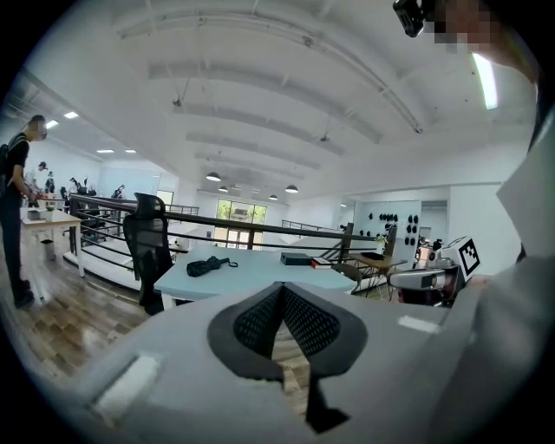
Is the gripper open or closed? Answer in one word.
Open
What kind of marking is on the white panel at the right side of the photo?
A black and white square marker
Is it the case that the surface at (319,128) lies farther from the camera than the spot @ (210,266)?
yep
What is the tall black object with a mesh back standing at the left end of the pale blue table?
It is an office chair.
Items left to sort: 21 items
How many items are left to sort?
21 items
